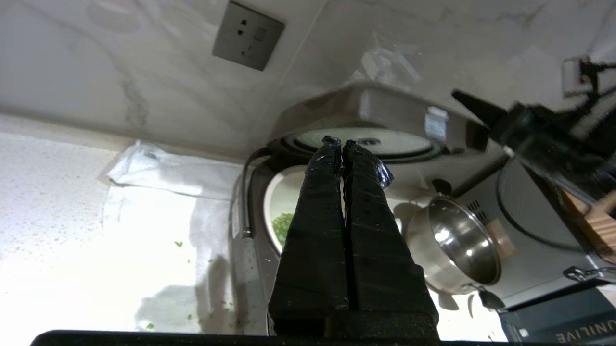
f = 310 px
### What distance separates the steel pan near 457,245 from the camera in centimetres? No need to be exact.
Approx. 88 cm.

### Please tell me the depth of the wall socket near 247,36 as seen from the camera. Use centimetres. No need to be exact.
Approx. 51 cm.

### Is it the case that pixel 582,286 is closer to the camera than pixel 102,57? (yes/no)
No.

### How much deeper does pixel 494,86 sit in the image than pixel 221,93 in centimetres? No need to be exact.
Approx. 15 cm.

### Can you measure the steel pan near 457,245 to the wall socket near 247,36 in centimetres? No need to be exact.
Approx. 77 cm.

